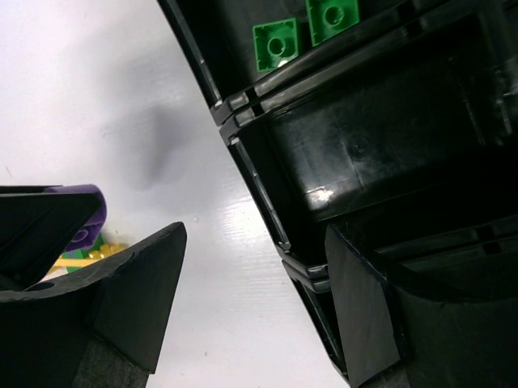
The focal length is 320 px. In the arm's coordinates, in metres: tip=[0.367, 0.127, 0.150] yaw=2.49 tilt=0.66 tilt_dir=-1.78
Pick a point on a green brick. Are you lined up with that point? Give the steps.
Green brick: pixel (332, 16)
Where the gripper would land if lowered straight down: (311, 172)
Offset right in the picture ≈ 0.014 m
Offset up in the picture ≈ 0.114 m
Picture right, in the arm's axes = (cos(yaw), sin(yaw)) = (cos(2.49), sin(2.49)) = (-0.795, 0.606)
Picture up, in the arm's axes = (-sin(yaw), cos(yaw)) = (-0.606, -0.795)
Move = offset right × picture right + offset up × picture up = 0.014 × (-0.795, 0.606) + 0.114 × (-0.606, -0.795) = (-0.080, -0.082) m
Target = tip + move = (0.367, 0.127) + (-0.080, -0.082) = (0.287, 0.045) m
Distance to move = √((-0.080)² + (-0.082)²) = 0.115 m
Lined up (within 0.02 m)? 0.115 ≥ 0.02, so no
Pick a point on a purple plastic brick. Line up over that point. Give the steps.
Purple plastic brick: pixel (85, 238)
Where the gripper would land if lowered straight down: (311, 172)
Offset right in the picture ≈ -0.159 m
Offset up in the picture ≈ -0.045 m
Picture right, in the arm's axes = (cos(yaw), sin(yaw)) = (cos(2.49), sin(2.49)) = (-0.795, 0.606)
Picture up, in the arm's axes = (-sin(yaw), cos(yaw)) = (-0.606, -0.795)
Move = offset right × picture right + offset up × picture up = -0.159 × (-0.795, 0.606) + (-0.045) × (-0.606, -0.795) = (0.154, -0.061) m
Target = tip + move = (0.367, 0.127) + (0.154, -0.061) = (0.521, 0.066) m
Distance to move = √(0.154² + (-0.061)²) = 0.166 m
Lined up already (within 0.02 m)? 0.166 ≥ 0.02, so no
